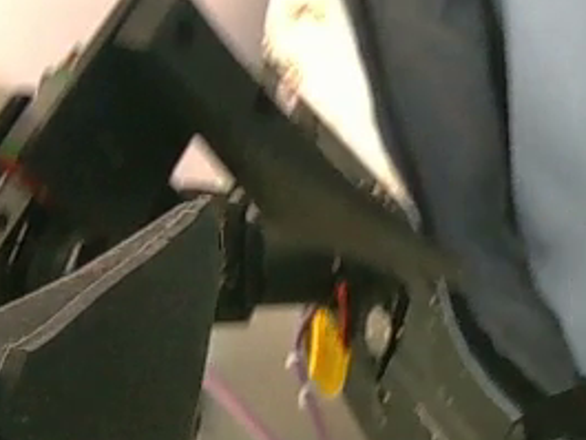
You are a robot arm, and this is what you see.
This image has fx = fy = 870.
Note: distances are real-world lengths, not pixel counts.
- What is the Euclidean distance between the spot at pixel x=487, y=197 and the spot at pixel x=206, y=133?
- About 5.2 in, straight-line.
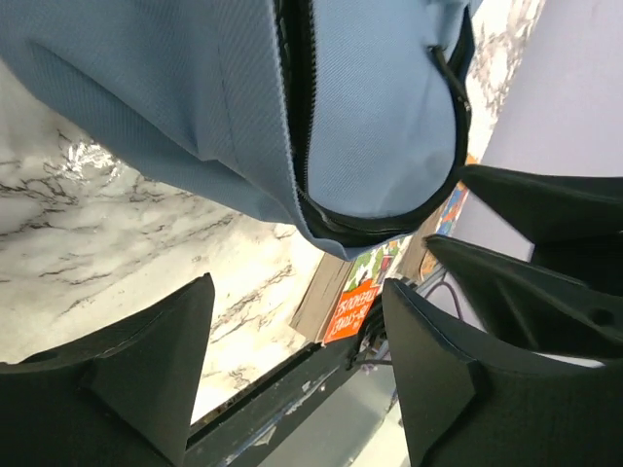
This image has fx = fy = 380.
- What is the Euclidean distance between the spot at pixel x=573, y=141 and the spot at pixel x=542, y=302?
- About 25.3 in, straight-line.
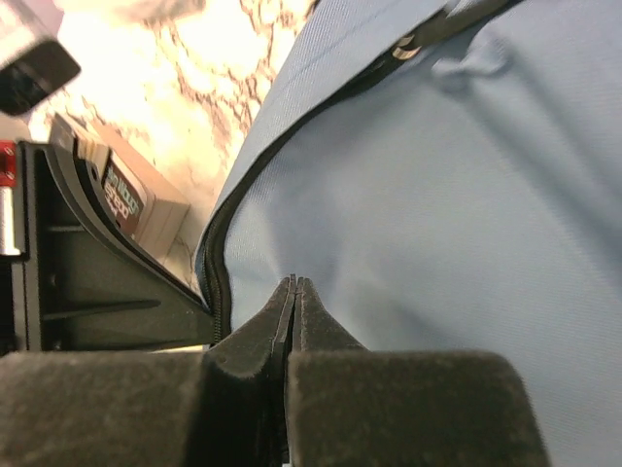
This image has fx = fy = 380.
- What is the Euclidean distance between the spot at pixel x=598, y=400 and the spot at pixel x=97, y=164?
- About 12.8 in, straight-line.
